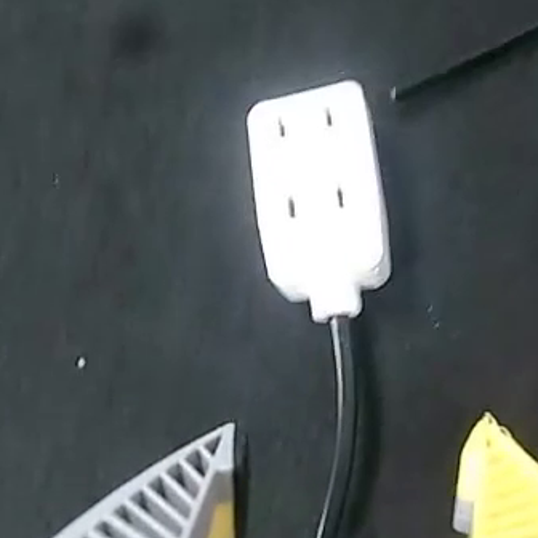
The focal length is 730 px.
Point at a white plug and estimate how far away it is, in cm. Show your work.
Location: (319, 202)
Opposite edges: (301, 93), (338, 314)
Apparent span = sqrt((338 - 301)^2 + (314 - 93)^2) = 224 px
Real span: about 5.6 cm
Distance from the camera = focal length * real span / apparent span = 730 * 5.6 / 224 = 18.2 cm
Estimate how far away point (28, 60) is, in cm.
23.2
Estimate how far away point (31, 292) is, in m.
0.209
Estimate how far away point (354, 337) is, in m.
0.181
